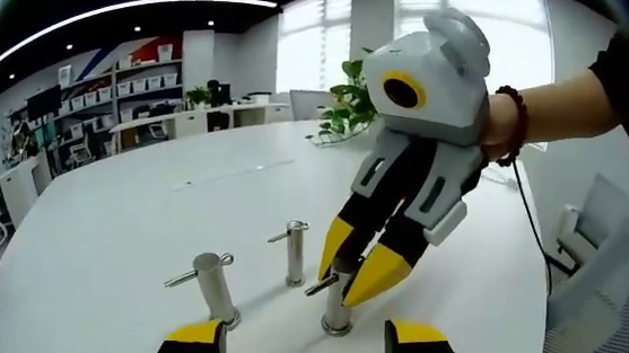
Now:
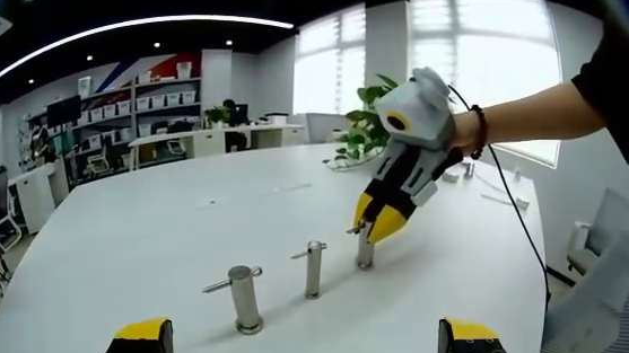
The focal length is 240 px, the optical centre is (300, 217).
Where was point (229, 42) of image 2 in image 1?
[211, 22]
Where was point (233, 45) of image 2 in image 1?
[215, 26]
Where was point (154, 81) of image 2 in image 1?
[134, 66]
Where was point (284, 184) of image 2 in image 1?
[264, 161]
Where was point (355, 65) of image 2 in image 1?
[339, 43]
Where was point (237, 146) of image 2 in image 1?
[220, 126]
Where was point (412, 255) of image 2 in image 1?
hidden
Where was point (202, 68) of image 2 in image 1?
[184, 50]
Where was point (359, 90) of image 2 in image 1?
[344, 64]
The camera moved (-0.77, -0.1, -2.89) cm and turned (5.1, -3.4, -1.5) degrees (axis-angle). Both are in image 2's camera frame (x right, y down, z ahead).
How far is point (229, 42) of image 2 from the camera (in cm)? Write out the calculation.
In image 1: (211, 22)
Lens distortion: too large to triangulate
Depth by eye ≈ 433.3 cm
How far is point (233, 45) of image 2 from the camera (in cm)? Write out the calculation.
In image 1: (215, 26)
Lens distortion: too large to triangulate
Depth by eye ≈ 443.7 cm
